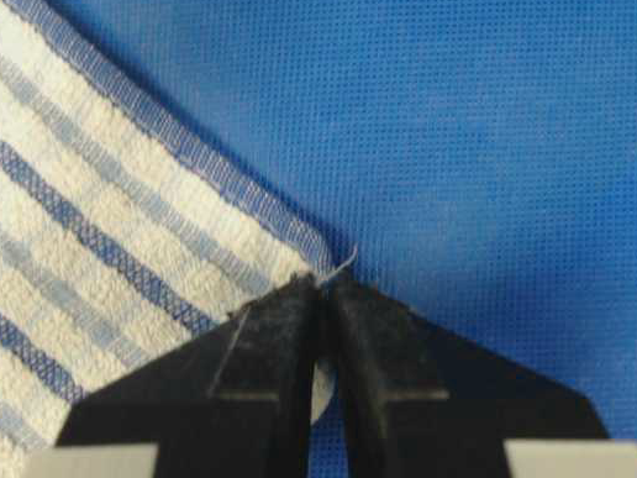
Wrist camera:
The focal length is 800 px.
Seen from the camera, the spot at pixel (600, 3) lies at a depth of 17 cm.
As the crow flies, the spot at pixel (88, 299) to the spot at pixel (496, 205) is 9 cm.
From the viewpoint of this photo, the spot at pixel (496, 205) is 17 cm away.
